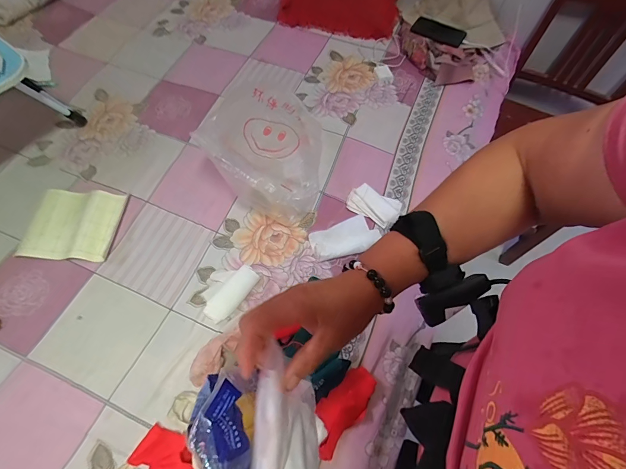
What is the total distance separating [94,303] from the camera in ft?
2.411

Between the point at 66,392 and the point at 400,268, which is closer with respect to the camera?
the point at 400,268

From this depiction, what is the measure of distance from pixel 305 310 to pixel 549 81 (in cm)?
126.2

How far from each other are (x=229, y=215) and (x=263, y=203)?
0.386 feet

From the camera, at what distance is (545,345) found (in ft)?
0.692

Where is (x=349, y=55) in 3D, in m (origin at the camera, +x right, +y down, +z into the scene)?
(0.125, -0.613, 1.164)

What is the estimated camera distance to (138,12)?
1255 mm

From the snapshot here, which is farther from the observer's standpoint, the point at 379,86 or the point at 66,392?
the point at 379,86

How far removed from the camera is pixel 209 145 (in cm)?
69.5

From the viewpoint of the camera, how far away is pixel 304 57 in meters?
1.150

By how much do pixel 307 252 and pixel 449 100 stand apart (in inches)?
24.92

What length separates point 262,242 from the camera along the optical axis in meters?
0.811

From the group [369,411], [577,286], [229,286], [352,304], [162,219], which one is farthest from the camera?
[162,219]

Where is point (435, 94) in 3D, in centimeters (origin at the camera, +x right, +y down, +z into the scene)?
(37.3, -42.8, 104.0)

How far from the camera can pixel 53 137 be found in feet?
3.071

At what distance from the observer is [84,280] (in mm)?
749

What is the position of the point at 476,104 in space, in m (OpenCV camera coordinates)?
(0.491, -0.391, 1.024)

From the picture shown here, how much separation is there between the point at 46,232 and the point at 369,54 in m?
1.090

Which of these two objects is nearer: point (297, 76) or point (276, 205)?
point (276, 205)

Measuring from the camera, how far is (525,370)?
0.216m

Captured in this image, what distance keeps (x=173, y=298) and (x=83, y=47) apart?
97.0 centimetres

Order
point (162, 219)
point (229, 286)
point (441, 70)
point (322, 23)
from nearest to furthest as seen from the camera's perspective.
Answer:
1. point (229, 286)
2. point (162, 219)
3. point (441, 70)
4. point (322, 23)
